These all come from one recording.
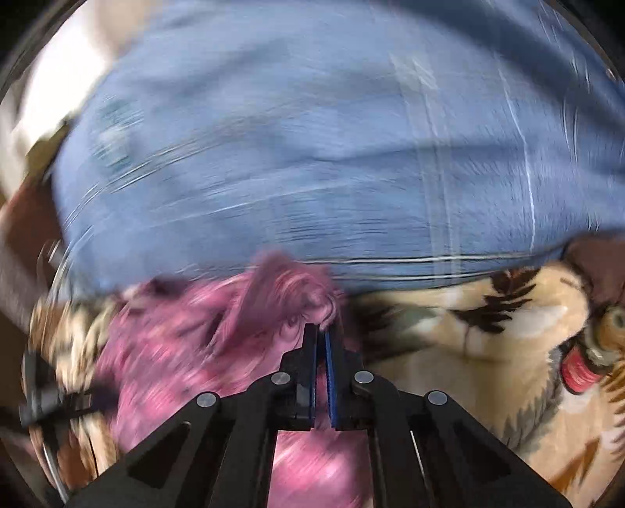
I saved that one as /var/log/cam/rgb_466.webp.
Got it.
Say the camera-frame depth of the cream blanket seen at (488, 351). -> 5.7 inches
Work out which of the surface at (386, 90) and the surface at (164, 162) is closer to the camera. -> the surface at (386, 90)
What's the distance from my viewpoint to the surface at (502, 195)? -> 5.4 inches
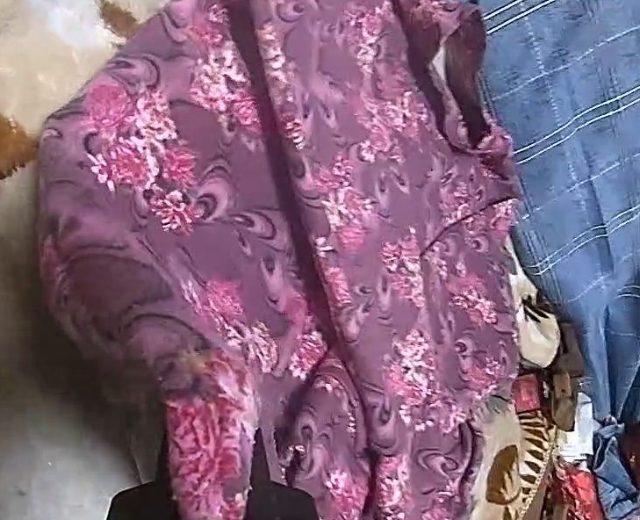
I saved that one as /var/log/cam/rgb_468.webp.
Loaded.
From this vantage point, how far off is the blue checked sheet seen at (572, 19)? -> 18.5 inches
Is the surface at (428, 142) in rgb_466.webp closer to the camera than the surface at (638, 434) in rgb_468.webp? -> yes
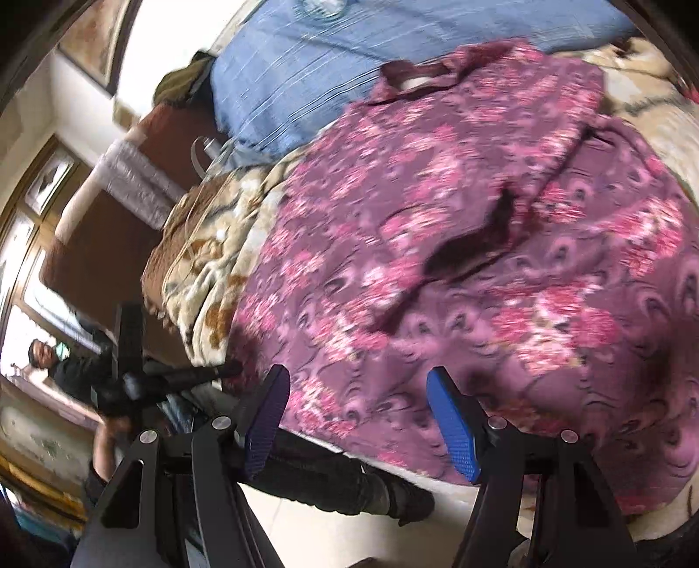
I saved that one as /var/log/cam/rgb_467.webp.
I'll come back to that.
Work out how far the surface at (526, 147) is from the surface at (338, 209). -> 6.9 inches
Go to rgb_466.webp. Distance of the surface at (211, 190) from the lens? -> 9.2 inches
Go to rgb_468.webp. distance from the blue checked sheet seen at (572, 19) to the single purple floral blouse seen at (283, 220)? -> 16.1 inches
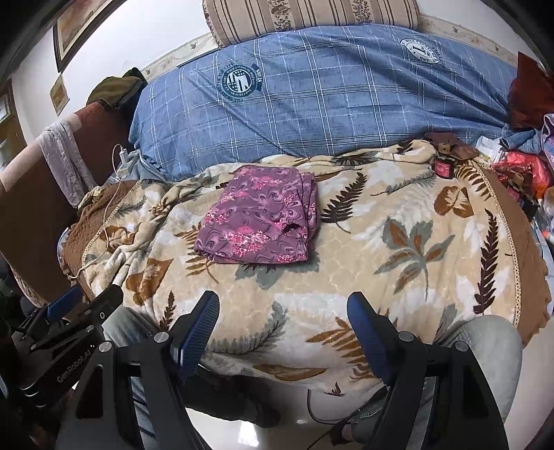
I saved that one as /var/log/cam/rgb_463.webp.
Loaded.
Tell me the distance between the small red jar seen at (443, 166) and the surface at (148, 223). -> 31.6 inches
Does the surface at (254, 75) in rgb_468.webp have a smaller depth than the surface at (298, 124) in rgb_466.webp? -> no
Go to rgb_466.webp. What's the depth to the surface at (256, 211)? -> 9.0 inches
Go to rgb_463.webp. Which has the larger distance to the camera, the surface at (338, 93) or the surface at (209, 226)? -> the surface at (338, 93)
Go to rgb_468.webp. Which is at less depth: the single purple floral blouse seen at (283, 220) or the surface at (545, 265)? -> the single purple floral blouse seen at (283, 220)
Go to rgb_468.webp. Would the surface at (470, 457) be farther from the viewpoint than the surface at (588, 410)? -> no
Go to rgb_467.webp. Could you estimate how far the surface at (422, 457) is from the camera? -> 4.7 inches
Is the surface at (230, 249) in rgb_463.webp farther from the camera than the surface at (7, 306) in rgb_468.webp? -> yes
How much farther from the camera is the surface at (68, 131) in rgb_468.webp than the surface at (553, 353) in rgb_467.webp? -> 3.3 inches
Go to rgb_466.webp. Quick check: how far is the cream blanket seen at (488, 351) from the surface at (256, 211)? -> 9.6 inches
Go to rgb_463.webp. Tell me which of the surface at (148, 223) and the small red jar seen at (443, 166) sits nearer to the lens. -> the small red jar seen at (443, 166)
